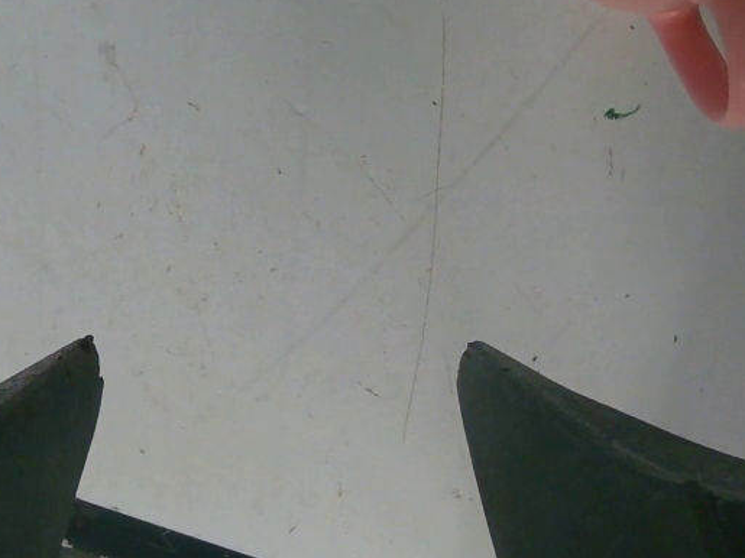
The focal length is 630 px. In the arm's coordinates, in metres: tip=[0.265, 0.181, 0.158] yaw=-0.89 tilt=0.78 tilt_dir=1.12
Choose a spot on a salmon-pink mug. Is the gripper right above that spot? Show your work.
Salmon-pink mug: at (737, 83)
Spot straight below the gripper: (407, 259)
Offset right in the picture ~ 0.099 m
Offset up in the picture ~ 0.065 m
Picture right, in the arm's axes = (cos(yaw), sin(yaw)) = (cos(-0.89), sin(-0.89)) = (0.629, -0.777)
Picture up, in the arm's axes = (-sin(yaw), cos(yaw)) = (0.777, 0.629)
Move = offset right * picture right + offset up * picture up = 0.099 * (0.629, -0.777) + 0.065 * (0.777, 0.629) = (0.113, -0.036) m
Goal = tip + move = (0.265, 0.181) + (0.113, -0.036) = (0.378, 0.145) m
Length of the move = sqrt(0.113**2 + (-0.036)**2) = 0.119 m
Lined up (within 0.02 m)? 0.119 >= 0.02, so no
